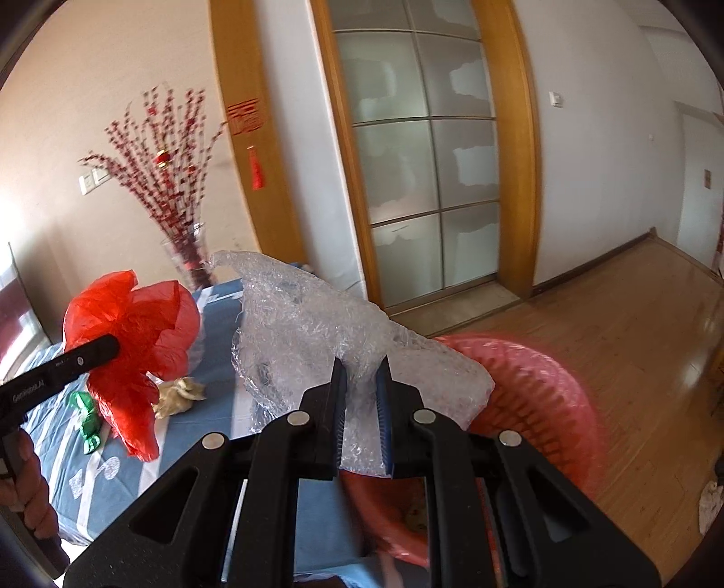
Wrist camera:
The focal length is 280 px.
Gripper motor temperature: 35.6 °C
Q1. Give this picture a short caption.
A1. Gripper holding clear plastic over a basket

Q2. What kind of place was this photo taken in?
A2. It was taken indoors, in a room with a wooden floor and a frosted glass door.

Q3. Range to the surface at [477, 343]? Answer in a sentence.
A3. The camera sees the surface at [477, 343] at a depth of 33.1 centimetres.

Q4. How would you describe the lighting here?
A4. Bright indoor light, with soft shadows

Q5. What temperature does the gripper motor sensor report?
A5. The gripper motor temperature is 35.6 °C.

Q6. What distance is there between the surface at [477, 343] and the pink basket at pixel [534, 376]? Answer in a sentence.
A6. The straight-line distance between the surface at [477, 343] and the pink basket at pixel [534, 376] is 9.0 centimetres.

